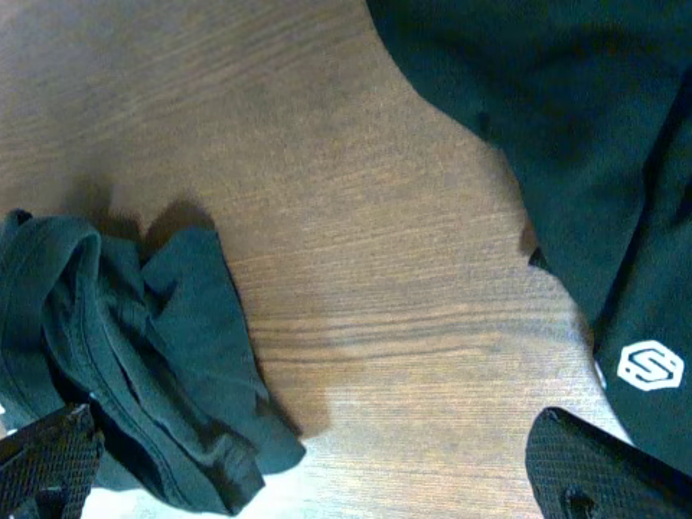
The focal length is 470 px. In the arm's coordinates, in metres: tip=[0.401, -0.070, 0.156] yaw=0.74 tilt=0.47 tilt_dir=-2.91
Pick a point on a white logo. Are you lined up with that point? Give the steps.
White logo: at (652, 366)
Spot straight below the gripper: (443, 267)
Gap right in the image: about 0.091 m
Gap up in the image: about -0.030 m
Image right, in the arm's axes = (cos(yaw), sin(yaw)) = (cos(0.74), sin(0.74)) = (0.738, 0.674)
Image up, in the arm's axes = (-sin(yaw), cos(yaw)) = (-0.674, 0.738)
Move = gap right * image right + gap up * image up = 0.091 * (0.738, 0.674) + (-0.030) * (-0.674, 0.738) = (0.087, 0.039) m
Goal = tip + move = (0.401, -0.070) + (0.087, 0.039) = (0.488, -0.031) m
Distance to move = sqrt(0.087^2 + 0.039^2) = 0.095 m
Lined up (within 0.02 m)? 0.095 >= 0.02, so no
